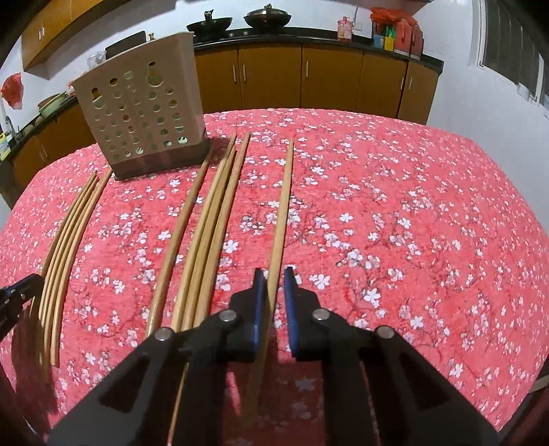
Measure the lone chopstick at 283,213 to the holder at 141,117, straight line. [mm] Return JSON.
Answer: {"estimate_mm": 170}
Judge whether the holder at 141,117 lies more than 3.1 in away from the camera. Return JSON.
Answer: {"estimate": true}
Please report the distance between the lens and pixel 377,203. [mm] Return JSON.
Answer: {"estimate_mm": 173}
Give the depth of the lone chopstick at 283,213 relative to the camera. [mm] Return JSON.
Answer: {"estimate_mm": 165}
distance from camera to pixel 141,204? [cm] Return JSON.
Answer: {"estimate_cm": 17.6}
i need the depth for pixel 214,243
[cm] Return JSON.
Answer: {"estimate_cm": 14.4}
